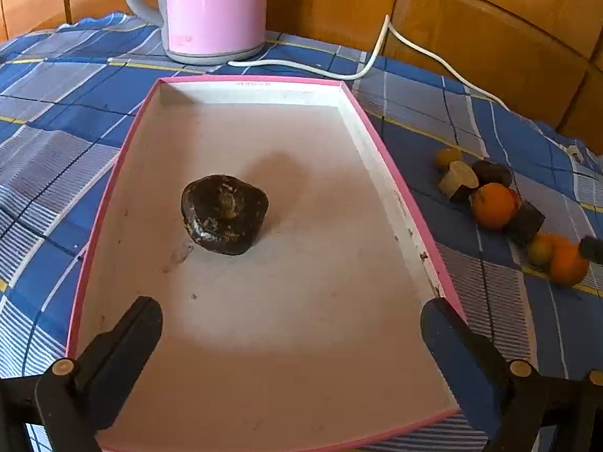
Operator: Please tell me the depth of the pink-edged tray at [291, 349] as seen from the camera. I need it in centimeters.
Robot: 14.8 centimeters.
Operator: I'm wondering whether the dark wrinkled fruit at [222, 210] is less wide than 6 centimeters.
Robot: Yes.
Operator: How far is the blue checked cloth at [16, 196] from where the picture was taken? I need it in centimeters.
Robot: 18.7 centimeters.
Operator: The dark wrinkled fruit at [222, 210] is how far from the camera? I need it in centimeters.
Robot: 17.2 centimeters.
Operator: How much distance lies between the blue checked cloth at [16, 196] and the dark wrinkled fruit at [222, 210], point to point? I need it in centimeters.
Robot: 18.3 centimeters.
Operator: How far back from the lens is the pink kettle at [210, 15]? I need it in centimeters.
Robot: 32.6 centimeters.
